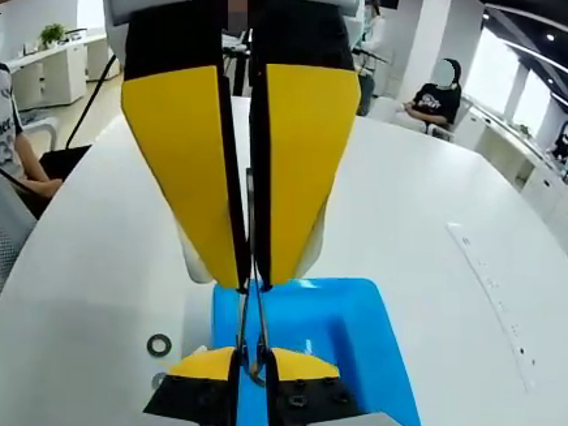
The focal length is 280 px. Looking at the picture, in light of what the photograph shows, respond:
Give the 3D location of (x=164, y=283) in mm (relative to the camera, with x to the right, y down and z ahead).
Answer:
(-103, 61, 218)

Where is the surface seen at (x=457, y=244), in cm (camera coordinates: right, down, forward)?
(27.0, 4.4, 36.2)

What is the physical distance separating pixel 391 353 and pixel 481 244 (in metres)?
0.35

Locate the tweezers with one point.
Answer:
[250, 317]

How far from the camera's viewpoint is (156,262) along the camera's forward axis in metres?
0.23

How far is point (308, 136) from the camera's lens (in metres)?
0.05

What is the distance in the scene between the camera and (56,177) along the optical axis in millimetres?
649

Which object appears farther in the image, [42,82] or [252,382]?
[42,82]

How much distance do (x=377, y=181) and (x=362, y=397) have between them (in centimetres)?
34.8

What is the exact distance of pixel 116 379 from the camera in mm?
142

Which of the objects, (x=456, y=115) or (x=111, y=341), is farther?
(x=456, y=115)

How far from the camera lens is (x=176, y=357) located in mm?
170

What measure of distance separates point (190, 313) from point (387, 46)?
443.9 cm

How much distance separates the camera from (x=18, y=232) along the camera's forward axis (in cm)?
20.1

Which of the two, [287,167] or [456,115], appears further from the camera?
[456,115]

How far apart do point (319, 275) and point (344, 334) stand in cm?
6.9

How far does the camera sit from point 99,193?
28.5 centimetres

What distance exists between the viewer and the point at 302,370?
0.273 feet
